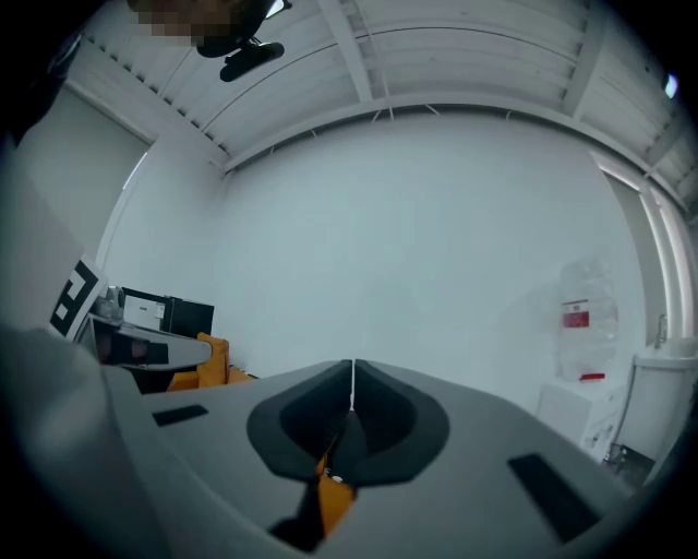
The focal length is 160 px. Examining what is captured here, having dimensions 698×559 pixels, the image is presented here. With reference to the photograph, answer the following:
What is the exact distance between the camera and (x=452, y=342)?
60.6 cm

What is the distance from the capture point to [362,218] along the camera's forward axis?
2.927 feet

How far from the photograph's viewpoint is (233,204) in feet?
4.828

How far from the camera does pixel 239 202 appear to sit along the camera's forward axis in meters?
1.436

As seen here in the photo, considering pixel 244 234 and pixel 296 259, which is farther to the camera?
pixel 244 234

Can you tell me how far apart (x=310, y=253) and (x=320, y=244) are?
82 mm

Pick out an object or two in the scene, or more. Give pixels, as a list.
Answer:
- water dispenser [575, 318]

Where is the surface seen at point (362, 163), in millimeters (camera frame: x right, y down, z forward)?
(75, -810, 1010)

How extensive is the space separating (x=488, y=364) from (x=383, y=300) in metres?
0.539

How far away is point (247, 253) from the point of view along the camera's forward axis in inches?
45.80

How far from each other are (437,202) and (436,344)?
0.702m

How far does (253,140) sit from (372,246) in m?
2.065

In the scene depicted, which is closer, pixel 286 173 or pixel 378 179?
pixel 378 179

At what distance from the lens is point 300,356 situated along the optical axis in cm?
81.0

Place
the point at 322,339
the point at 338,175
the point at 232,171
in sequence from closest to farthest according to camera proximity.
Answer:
the point at 322,339
the point at 338,175
the point at 232,171

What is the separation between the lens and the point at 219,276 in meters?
1.240

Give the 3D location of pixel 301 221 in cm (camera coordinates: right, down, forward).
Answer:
(-33.5, -39.2, 104.4)

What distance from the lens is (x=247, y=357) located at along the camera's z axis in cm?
93.1
